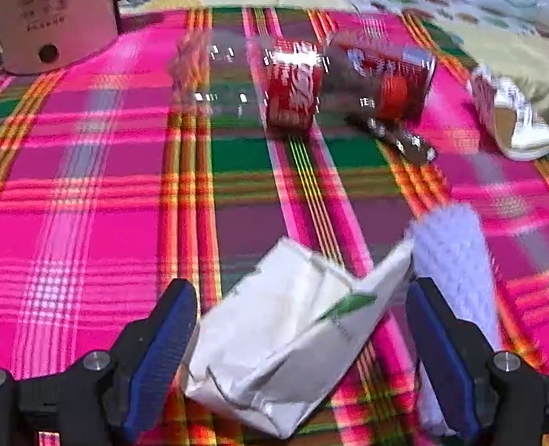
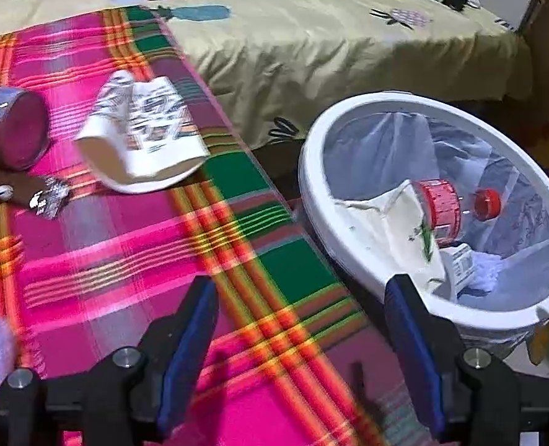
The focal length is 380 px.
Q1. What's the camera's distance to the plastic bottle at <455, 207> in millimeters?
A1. Maybe 290 millimetres.

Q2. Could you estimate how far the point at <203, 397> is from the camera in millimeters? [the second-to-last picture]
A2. 107 millimetres.

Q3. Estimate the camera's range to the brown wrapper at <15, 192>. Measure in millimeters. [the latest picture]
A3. Its depth is about 188 millimetres.

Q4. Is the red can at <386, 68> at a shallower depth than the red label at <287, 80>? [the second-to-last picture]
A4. no

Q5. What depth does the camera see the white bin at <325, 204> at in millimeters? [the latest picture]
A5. The camera is 226 millimetres from the white bin at <325, 204>.

